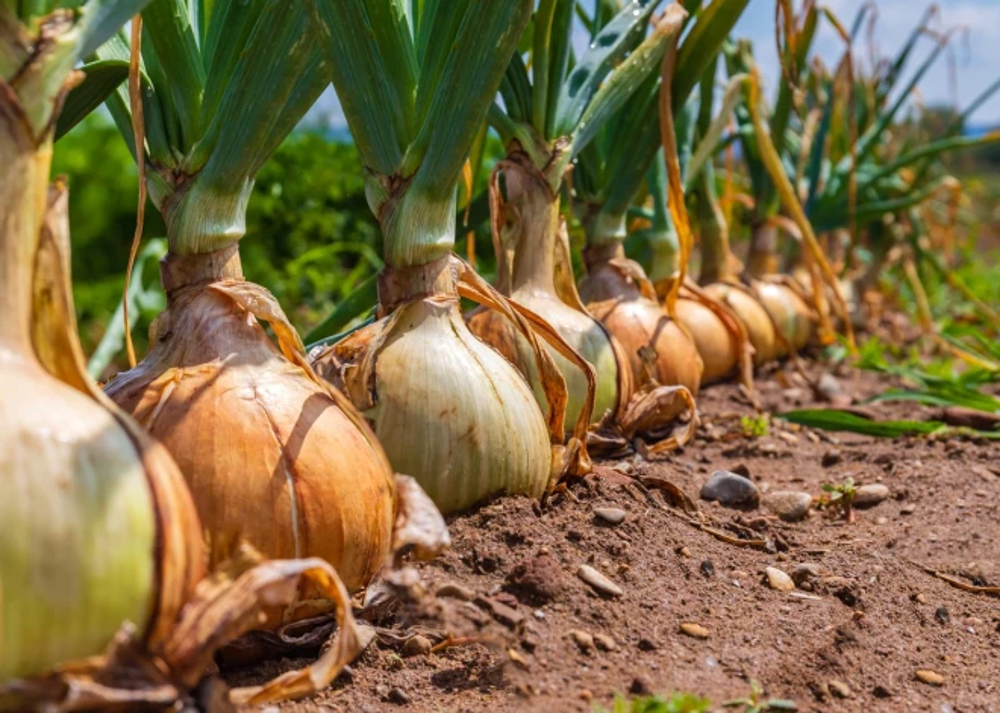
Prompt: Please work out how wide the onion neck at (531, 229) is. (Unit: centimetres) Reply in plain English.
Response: Something like 2.7 centimetres.

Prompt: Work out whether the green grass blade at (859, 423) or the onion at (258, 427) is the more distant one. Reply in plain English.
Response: Probably the green grass blade.

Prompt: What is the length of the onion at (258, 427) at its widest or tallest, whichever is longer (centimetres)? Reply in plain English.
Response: Around 14.0 centimetres long.

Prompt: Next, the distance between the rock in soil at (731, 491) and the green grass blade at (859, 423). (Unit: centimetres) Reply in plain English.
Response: 17.6 centimetres

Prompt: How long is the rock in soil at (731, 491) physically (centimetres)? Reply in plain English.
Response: Roughly 2.8 centimetres at its longest.

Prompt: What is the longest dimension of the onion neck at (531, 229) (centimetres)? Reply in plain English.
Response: close to 6.3 centimetres

